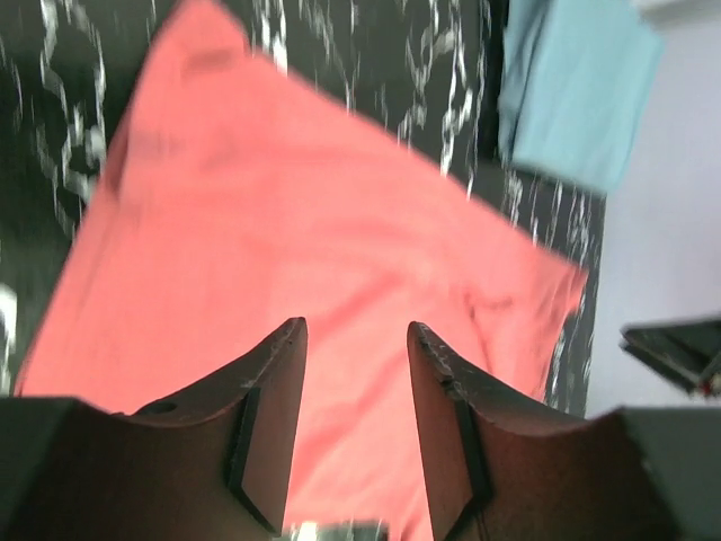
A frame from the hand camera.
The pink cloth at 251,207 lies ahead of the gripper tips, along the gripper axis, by 16.1 centimetres.
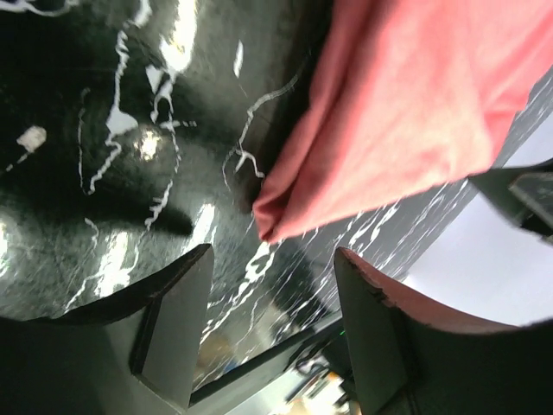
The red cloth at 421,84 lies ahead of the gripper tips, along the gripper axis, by 4.5 centimetres.
